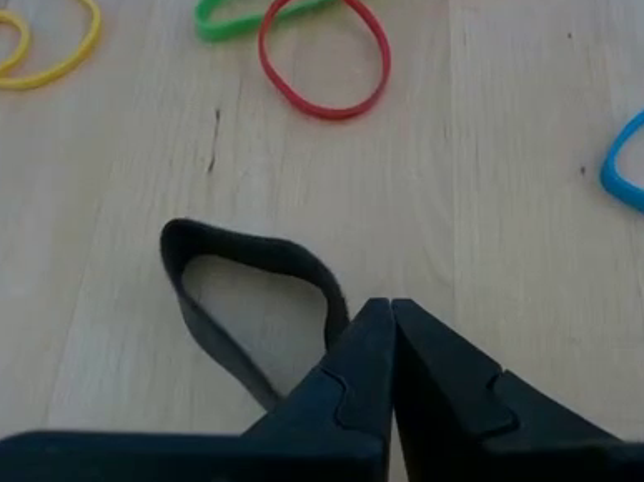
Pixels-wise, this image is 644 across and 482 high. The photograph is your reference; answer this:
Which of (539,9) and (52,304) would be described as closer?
(52,304)

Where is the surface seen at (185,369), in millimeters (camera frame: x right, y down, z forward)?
(-31, 30, 124)

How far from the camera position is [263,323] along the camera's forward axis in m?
0.128

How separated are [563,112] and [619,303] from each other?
0.057 metres

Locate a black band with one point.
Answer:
(252, 285)

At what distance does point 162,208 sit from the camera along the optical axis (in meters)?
0.139

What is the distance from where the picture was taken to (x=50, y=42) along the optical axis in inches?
6.28

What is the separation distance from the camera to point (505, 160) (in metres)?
0.146

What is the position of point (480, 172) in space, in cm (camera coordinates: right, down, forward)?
(4.3, -1.9, 14.5)

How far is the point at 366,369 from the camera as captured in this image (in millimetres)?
74

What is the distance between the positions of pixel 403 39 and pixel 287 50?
0.035 meters

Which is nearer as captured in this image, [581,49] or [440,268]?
[440,268]

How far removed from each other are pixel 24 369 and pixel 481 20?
0.521 feet

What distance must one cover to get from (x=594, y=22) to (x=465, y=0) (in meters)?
0.041

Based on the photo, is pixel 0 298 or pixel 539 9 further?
pixel 539 9

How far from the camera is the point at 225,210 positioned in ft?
0.458

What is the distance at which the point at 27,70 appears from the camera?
0.156m

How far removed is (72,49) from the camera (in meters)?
0.159
